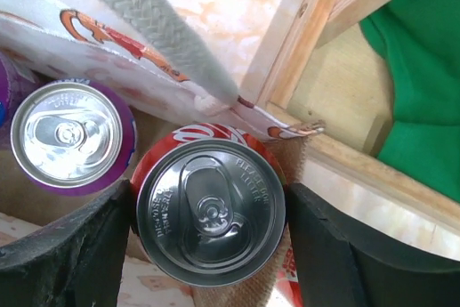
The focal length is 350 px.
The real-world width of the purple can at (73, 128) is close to 6 centimetres.
